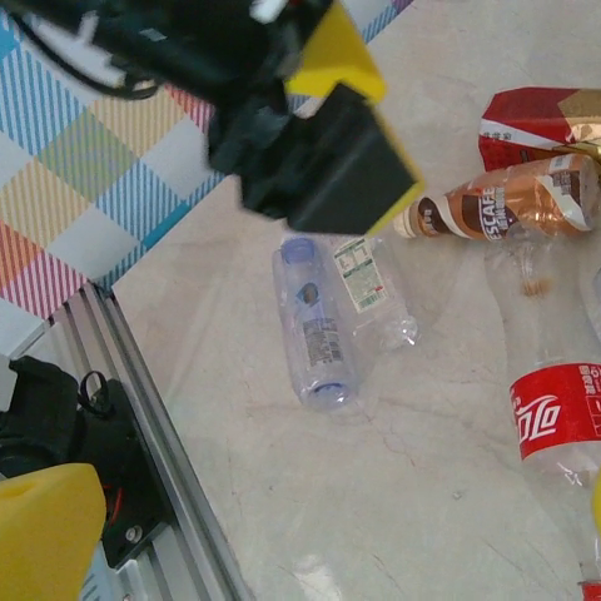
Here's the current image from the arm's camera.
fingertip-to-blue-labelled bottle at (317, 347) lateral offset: 19 mm to the left
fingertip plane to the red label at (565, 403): 150 mm
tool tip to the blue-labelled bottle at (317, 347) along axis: 258 mm
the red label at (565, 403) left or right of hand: Right
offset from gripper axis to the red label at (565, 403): 122 mm to the right; 96 mm down
